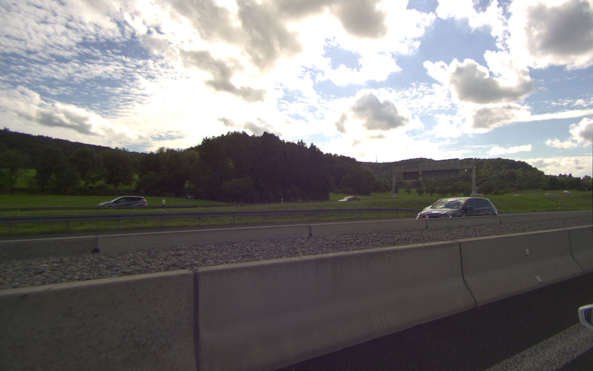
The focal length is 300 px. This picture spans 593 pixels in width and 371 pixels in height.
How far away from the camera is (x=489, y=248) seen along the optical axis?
4.58 meters

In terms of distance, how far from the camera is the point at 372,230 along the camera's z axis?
6.46m

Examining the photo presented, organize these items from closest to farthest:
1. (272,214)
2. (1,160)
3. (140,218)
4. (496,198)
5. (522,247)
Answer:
1. (522,247)
2. (140,218)
3. (272,214)
4. (496,198)
5. (1,160)

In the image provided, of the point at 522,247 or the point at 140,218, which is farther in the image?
the point at 140,218

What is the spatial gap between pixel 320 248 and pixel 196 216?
17.7 m

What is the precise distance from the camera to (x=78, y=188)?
65.9 metres

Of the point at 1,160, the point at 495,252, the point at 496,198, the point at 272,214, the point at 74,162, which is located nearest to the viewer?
the point at 495,252

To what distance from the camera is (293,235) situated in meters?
5.74

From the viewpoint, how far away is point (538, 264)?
523cm

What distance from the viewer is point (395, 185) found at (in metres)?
78.3

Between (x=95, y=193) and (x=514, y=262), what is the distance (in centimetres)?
8115

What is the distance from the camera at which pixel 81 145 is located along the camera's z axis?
7163 cm

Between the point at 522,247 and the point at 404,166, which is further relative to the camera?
the point at 404,166

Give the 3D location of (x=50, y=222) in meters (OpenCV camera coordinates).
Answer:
(-13.39, 1.82, 16.42)

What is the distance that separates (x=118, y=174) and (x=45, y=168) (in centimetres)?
1744

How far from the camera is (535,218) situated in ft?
33.3

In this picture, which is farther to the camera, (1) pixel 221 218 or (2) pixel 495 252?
(1) pixel 221 218

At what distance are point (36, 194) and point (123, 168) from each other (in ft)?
89.4

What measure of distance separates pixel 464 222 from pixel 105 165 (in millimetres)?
90566

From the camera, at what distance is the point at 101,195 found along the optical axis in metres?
59.1

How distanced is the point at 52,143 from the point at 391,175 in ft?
252

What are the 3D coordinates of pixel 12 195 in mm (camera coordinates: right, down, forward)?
(-46771, 1234, 49733)

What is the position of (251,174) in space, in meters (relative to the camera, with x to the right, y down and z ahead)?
(-11.88, -3.13, 76.22)
